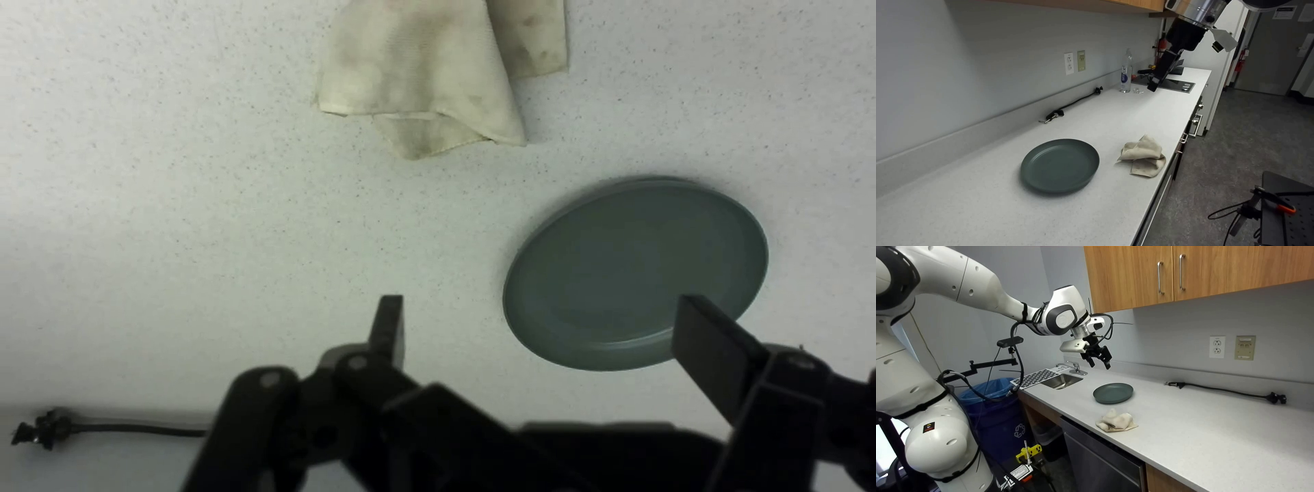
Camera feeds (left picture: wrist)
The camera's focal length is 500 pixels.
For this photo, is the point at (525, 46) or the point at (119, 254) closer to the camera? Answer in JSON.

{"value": "point at (525, 46)"}

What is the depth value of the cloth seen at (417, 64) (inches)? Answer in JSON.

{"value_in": 13.3}

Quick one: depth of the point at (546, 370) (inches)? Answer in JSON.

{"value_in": 25.6}

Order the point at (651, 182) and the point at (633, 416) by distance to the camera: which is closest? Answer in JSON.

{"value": "point at (651, 182)"}

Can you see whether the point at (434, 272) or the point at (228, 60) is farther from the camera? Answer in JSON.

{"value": "point at (434, 272)"}

